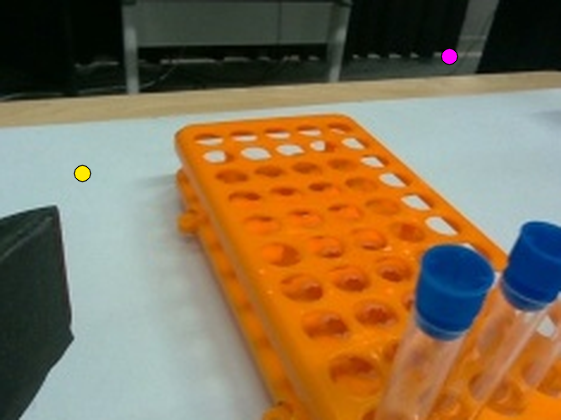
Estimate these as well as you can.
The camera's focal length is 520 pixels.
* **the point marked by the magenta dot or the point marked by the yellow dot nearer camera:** The point marked by the yellow dot.
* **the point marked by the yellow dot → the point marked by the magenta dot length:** 2.72 m.
